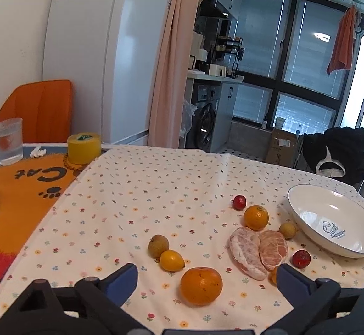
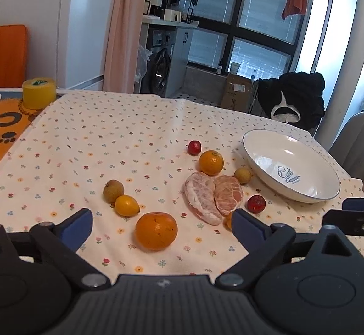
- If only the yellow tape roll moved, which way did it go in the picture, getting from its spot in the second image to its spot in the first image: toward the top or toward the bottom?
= toward the bottom
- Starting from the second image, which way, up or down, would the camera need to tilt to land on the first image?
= up
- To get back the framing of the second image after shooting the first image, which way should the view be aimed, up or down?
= down
